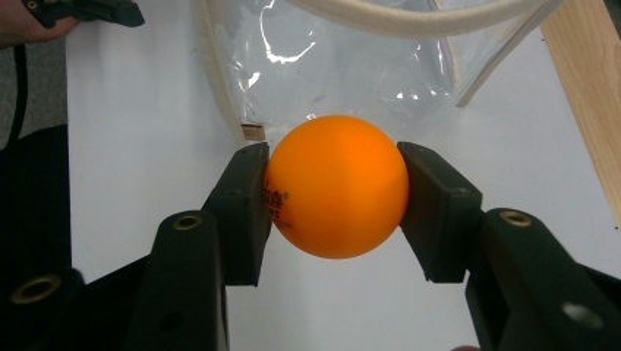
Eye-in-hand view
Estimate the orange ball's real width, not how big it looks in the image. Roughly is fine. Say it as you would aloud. Forty-one millimetres.
